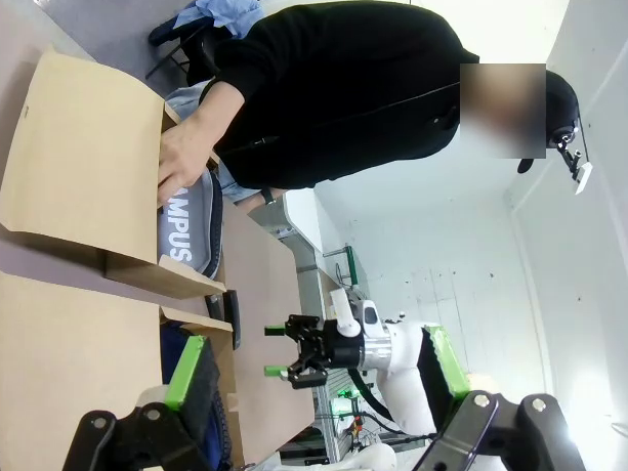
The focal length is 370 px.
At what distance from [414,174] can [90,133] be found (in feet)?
10.411

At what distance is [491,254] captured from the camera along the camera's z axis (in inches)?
134.54

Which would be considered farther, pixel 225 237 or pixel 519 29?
pixel 519 29

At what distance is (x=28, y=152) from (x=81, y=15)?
1.569 metres

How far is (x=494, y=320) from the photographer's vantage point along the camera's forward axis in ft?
10.403

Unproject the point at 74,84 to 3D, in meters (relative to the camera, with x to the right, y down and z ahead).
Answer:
(-0.272, -0.173, 0.337)

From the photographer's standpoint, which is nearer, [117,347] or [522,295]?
[117,347]

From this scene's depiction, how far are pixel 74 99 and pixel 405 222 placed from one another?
359.2 centimetres

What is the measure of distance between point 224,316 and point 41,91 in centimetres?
50.6

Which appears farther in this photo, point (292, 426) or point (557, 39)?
point (557, 39)

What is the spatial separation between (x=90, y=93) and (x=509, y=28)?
280.3cm

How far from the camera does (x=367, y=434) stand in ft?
7.732

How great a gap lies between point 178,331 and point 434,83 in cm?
64.2

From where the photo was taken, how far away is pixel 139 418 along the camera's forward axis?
89mm

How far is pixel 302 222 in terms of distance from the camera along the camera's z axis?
167.6 cm

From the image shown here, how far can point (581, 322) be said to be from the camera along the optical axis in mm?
2438

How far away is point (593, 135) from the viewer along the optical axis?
2102 millimetres

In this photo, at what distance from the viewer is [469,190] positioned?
11.533 feet

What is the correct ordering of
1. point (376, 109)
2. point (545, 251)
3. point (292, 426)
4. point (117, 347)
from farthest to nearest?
point (545, 251) > point (292, 426) > point (376, 109) > point (117, 347)

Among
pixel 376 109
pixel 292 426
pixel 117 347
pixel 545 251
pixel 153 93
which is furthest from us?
pixel 545 251

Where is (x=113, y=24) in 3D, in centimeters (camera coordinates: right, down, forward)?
(-102.6, -108.8, 149.0)

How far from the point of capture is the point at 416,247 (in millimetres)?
3598

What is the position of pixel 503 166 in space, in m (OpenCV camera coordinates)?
(1.824, -0.669, 3.224)
